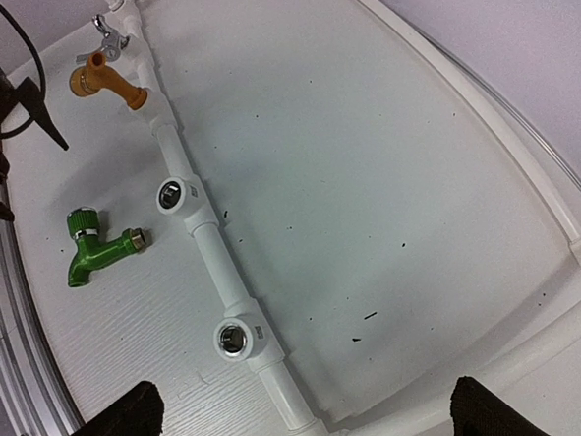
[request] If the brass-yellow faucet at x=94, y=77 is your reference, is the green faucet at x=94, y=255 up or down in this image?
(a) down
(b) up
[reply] a
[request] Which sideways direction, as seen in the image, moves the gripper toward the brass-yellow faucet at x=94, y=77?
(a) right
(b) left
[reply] b
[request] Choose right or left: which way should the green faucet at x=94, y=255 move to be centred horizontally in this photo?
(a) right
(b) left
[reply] a
